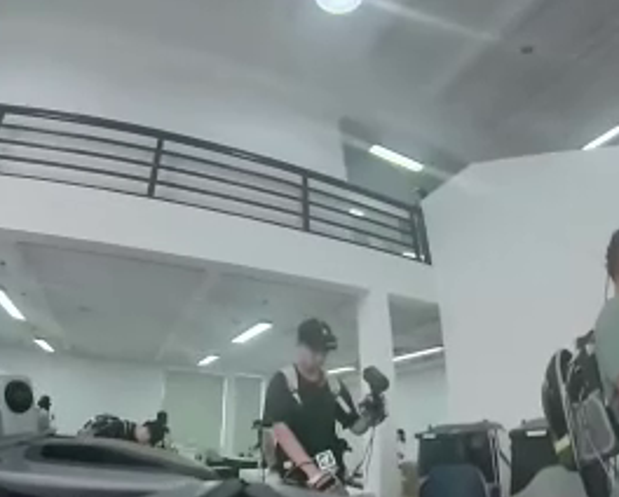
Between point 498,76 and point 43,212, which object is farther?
point 498,76

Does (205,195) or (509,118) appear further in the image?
(509,118)

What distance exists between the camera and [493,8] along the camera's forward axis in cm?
363.6

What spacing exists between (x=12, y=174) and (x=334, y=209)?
9.177ft

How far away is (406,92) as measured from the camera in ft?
14.427

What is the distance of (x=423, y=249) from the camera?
3723 millimetres

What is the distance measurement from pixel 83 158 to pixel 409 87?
147.83 inches

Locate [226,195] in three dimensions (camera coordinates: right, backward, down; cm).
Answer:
(-71.7, -305.8, -47.2)

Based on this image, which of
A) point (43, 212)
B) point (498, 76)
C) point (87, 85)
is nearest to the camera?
point (43, 212)

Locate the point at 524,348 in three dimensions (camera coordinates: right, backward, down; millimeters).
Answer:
(1669, -2478, 711)

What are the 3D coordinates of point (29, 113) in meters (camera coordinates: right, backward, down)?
(-2.373, -2.517, -1.276)

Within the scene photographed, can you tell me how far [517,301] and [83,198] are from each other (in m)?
3.393

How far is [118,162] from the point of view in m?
2.770

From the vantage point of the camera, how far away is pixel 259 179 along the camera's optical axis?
130.35 inches

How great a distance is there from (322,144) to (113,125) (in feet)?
7.005

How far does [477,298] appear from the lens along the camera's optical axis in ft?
9.794

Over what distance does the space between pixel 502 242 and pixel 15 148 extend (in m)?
4.137

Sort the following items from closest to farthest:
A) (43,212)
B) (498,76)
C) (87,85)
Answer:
(43,212), (87,85), (498,76)

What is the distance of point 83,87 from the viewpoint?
9.560ft

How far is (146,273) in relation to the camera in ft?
10.523

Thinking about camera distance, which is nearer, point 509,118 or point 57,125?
point 57,125

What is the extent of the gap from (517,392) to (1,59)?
550.8 centimetres

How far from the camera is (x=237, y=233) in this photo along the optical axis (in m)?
2.739
